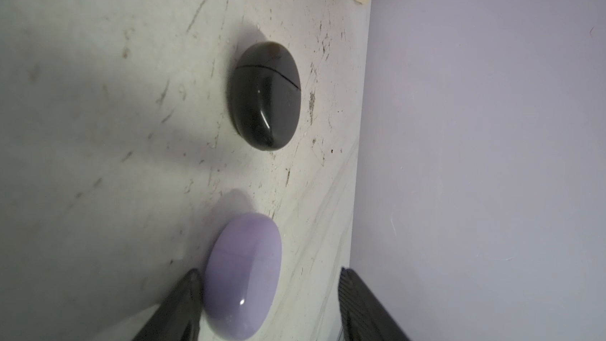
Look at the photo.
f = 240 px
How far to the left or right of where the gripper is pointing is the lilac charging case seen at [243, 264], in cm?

1.1 centimetres to the left

